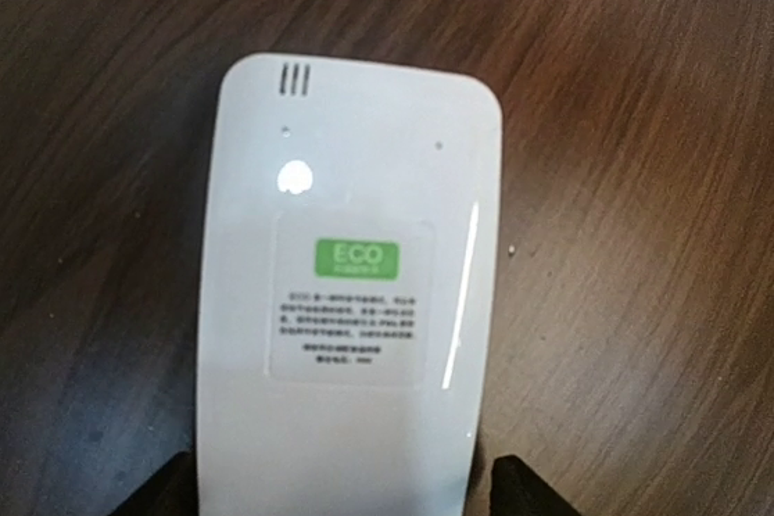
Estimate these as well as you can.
<question>Measure the sideways offset of the small green sticker at 355,260 from the jaws.</question>
<answer>right 1mm</answer>
<question>How much further along its pointing direction must the tool tip go to reach the level of the small green sticker at 355,260?
A: 9mm
B: 20mm</question>
<answer>A</answer>
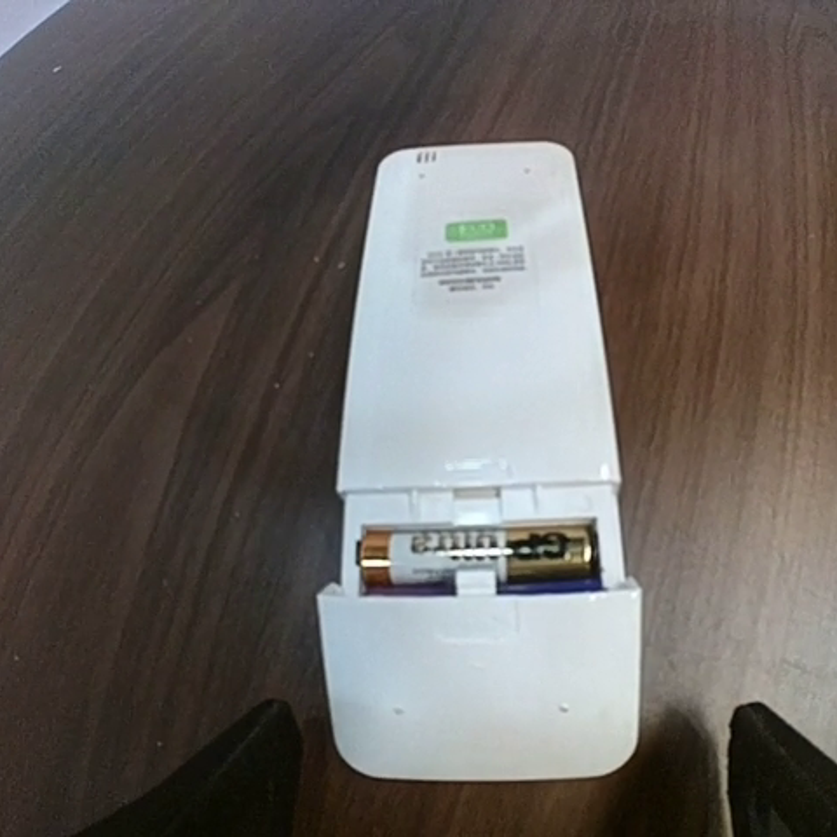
<question>Measure the sideways offset of the small green sticker at 466,231 from the jaws.</question>
<answer>left 12mm</answer>
<question>How much further along its pointing direction must the tool tip go to reach the level of the small green sticker at 466,231?
A: 132mm
B: 48mm
C: 80mm
D: 29mm</question>
<answer>C</answer>
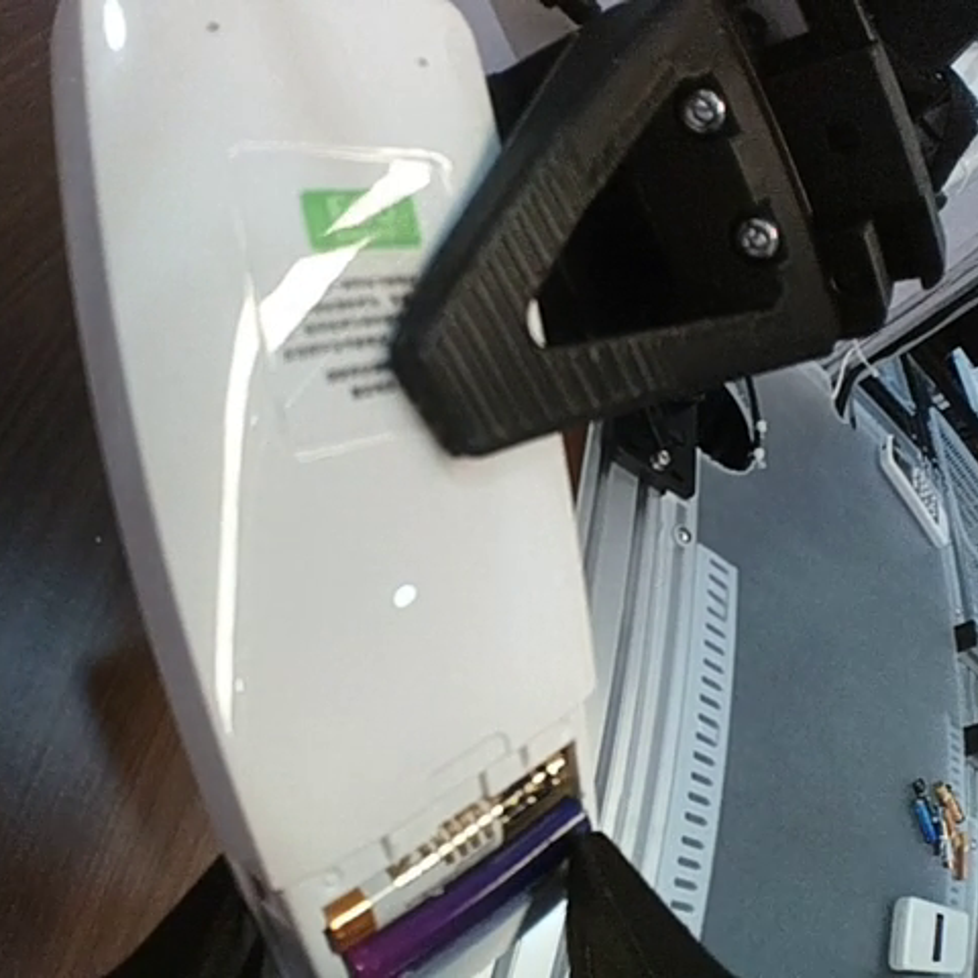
<question>Measure the sideways offset of the small green sticker at 390,229 from the jaws.</question>
<answer>left 4mm</answer>
<question>How much further along its pointing direction must the tool tip go to reach the level of the small green sticker at 390,229?</question>
<answer>11mm</answer>
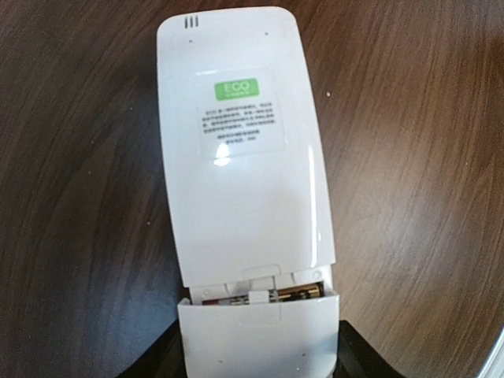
<question>Measure the sideways offset of the small green sticker at 235,90 from the jaws.</question>
<answer>left 9mm</answer>
<question>How much further along its pointing direction must the tool tip go to reach the level of the small green sticker at 235,90?
A: 62mm
B: 29mm
C: 282mm
D: 132mm</question>
<answer>B</answer>
